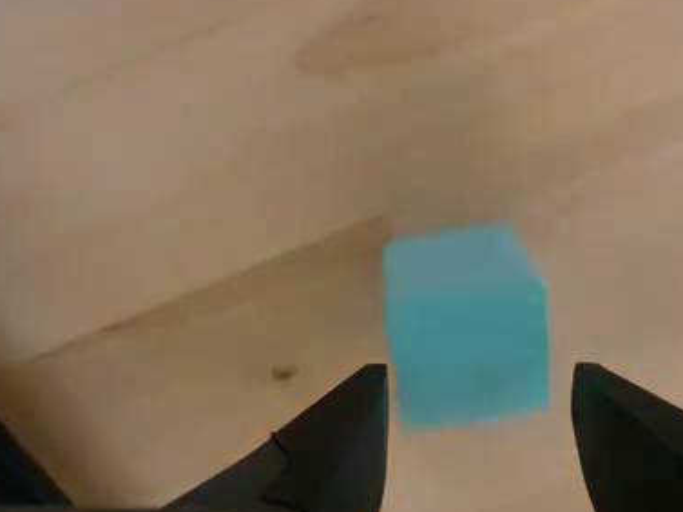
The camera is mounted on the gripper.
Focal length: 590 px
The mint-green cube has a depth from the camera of 4.7 inches.
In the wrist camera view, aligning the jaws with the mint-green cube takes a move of 0.0 inches to the left and 0.3 inches up.
